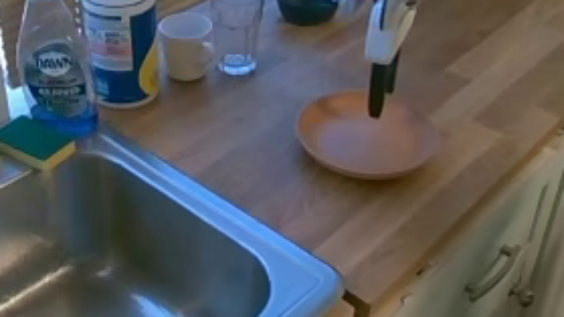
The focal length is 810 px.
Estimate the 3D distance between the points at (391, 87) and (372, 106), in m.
0.090
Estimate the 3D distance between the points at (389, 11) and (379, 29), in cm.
2.7
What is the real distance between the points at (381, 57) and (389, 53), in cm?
1.2
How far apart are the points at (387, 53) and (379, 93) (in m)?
0.092
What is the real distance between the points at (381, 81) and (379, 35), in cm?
9.0
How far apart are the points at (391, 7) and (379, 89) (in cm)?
13.2
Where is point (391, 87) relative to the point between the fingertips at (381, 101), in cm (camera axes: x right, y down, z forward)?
2.2, -1.9, 3.0
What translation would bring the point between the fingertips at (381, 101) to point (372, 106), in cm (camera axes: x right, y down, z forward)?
-2.2, 0.3, -4.5
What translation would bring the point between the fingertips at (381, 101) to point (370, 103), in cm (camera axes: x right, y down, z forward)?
-2.5, 0.0, -4.5
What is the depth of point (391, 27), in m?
1.048
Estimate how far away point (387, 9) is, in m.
1.053
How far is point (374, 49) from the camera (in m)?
1.062
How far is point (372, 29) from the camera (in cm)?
105.8
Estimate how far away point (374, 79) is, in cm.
112.1
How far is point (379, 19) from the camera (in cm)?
104.5
